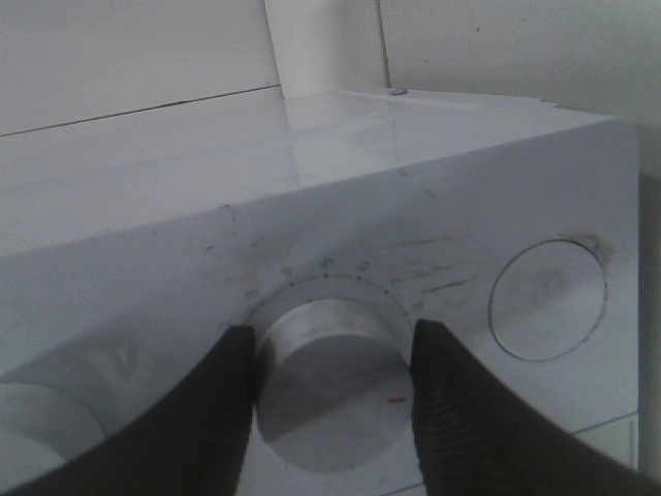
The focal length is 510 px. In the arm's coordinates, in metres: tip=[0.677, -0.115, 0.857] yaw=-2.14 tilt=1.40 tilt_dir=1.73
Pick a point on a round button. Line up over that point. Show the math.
Round button: at (547, 300)
Spot straight below the gripper: (331, 362)
Error right in the image ≈ -0.007 m (as if seen from straight overhead; perspective puts the point's pixel right of the landing spot)
Error up in the image ≈ -0.012 m (as if seen from straight overhead; perspective puts the point's pixel above the landing spot)
Image right, in the arm's axes = (cos(yaw), sin(yaw)) = (cos(-2.14), sin(-2.14)) = (-0.539, -0.842)
Image up, in the arm's axes = (-sin(yaw), cos(yaw)) = (0.842, -0.539)
Move = error right * image right + error up * image up = -0.007 * (-0.539, -0.842) + (-0.012) * (0.842, -0.539) = (-0.006, 0.012) m
New position = tip + move = (0.677, -0.115) + (-0.006, 0.012) = (0.671, -0.103) m
Distance to move = sqrt((-0.006)^2 + 0.012^2) = 0.013 m
Lined up before the move (within 0.02 m)? 0.013 < 0.02, so yes
